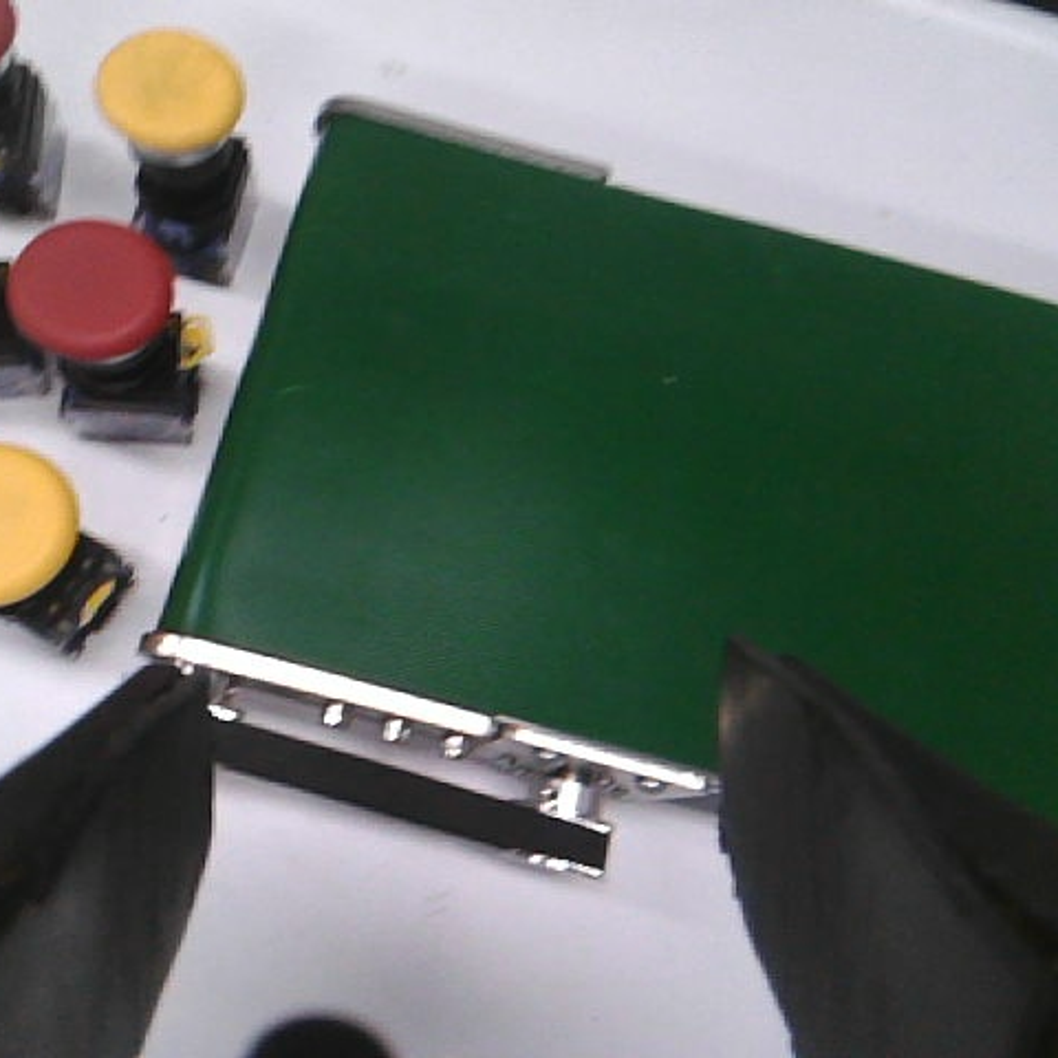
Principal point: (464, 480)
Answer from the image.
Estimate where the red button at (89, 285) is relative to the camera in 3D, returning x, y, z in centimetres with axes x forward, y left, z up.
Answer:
(25.9, 9.0, 4.6)
